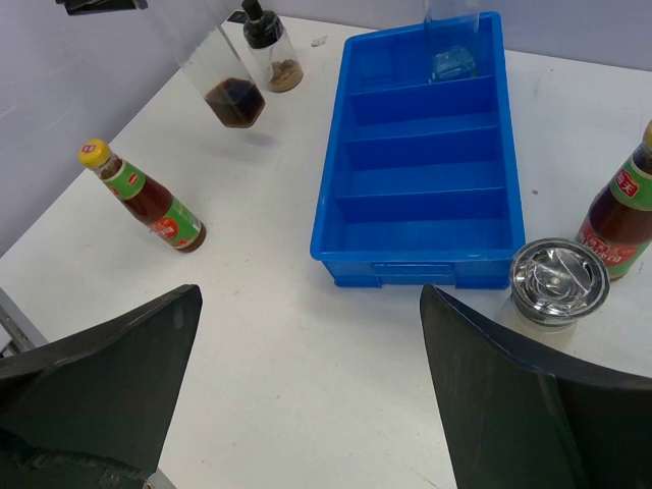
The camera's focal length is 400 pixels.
The estimated depth of the point at (441, 139) from the camera is 18.3 inches.
From the lens, the point at (602, 422) is about 2.1 inches away.
Relative to the camera, the point at (299, 48) sits at a depth of 28.3 inches.
Along the camera's viewing axis, the point at (235, 83) is 18.7 inches out.
From the lens, the point at (48, 310) is about 23.2 inches away.
Of the point at (416, 26) and the point at (46, 286), the one with the larger depth is the point at (46, 286).
